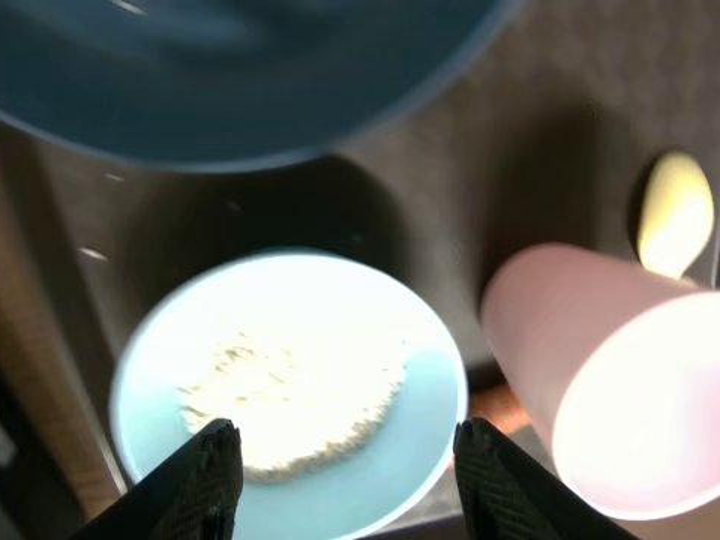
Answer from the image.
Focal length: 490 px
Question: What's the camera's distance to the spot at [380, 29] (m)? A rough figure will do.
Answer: Around 0.16 m.

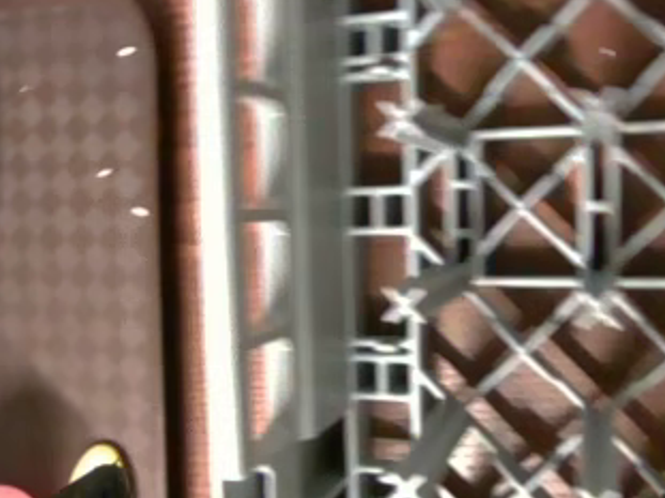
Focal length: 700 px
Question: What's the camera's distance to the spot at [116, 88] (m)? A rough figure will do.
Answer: Around 0.33 m.

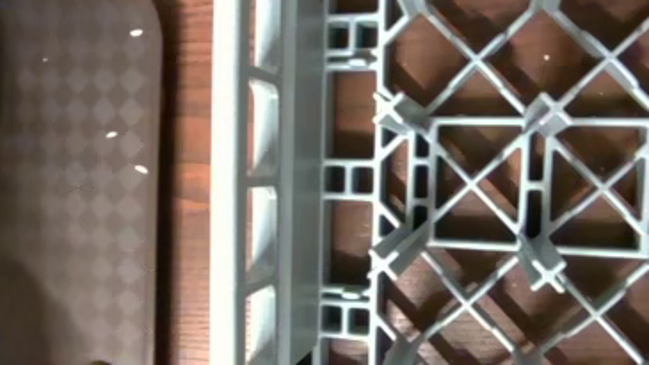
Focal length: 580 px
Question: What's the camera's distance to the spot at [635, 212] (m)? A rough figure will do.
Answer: Around 0.24 m.

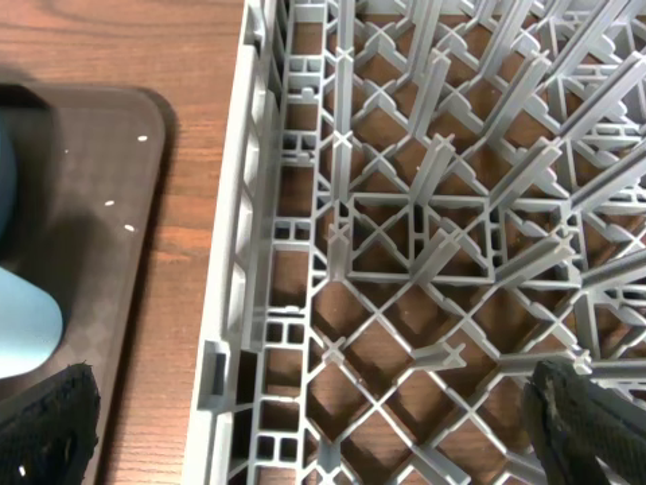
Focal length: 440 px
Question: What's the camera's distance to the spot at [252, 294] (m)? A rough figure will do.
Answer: Around 0.24 m.

